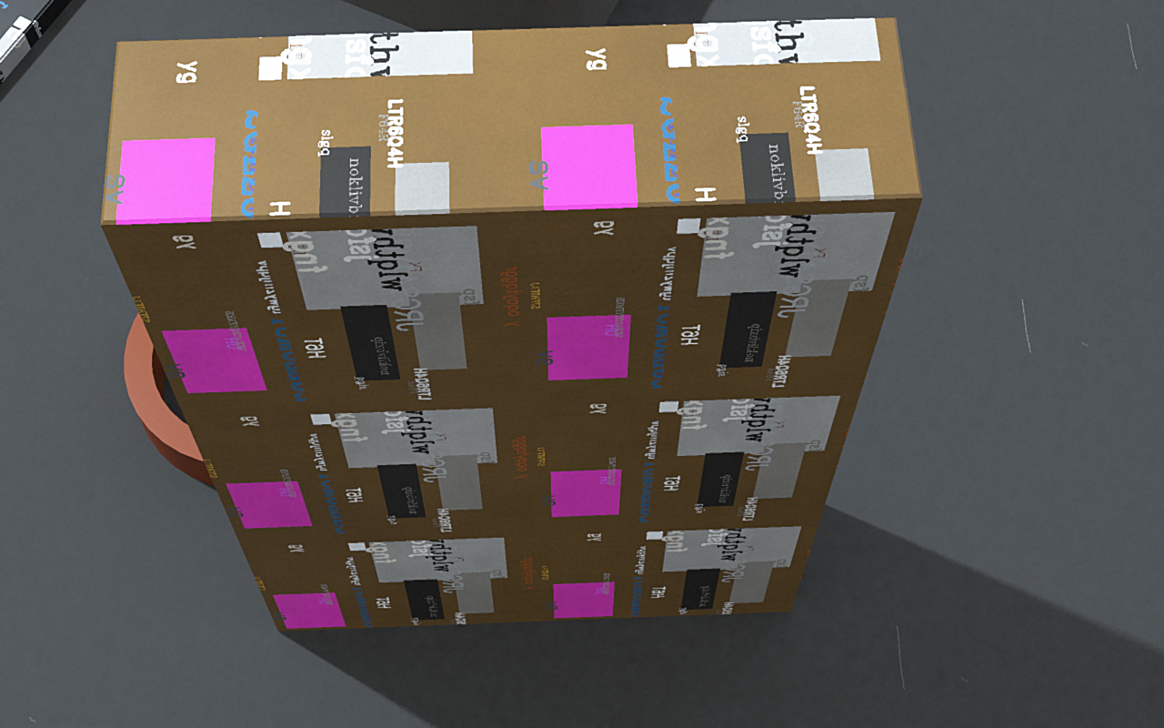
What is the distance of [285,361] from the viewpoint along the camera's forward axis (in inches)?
19.86

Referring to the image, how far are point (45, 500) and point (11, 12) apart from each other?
236mm

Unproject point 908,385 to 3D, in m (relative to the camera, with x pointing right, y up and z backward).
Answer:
(0.134, -0.009, -0.753)

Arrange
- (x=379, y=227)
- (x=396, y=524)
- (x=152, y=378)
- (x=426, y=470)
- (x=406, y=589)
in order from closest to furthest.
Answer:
(x=379, y=227) < (x=426, y=470) < (x=396, y=524) < (x=406, y=589) < (x=152, y=378)

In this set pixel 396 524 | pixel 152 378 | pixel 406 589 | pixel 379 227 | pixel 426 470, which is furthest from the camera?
pixel 152 378

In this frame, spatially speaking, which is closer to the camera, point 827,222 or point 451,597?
point 827,222

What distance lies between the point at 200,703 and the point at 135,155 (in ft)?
1.002

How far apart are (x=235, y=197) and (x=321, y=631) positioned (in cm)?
30.0

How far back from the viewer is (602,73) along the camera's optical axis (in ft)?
1.501

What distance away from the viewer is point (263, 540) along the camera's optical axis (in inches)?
24.40

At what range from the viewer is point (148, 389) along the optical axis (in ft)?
2.375

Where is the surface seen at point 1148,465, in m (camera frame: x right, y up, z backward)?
(0.227, -0.041, -0.738)

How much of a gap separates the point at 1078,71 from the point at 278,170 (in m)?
0.490

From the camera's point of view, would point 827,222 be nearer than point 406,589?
Yes

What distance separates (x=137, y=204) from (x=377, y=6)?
412 millimetres

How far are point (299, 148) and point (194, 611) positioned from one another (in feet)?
1.018

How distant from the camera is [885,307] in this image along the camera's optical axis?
1.611ft

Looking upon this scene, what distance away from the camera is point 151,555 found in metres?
0.718

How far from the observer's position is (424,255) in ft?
1.498

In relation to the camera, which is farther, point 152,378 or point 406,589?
point 152,378

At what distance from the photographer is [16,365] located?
755 millimetres

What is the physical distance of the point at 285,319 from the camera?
48.3cm

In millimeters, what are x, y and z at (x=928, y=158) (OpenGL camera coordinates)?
(151, 90, -804)
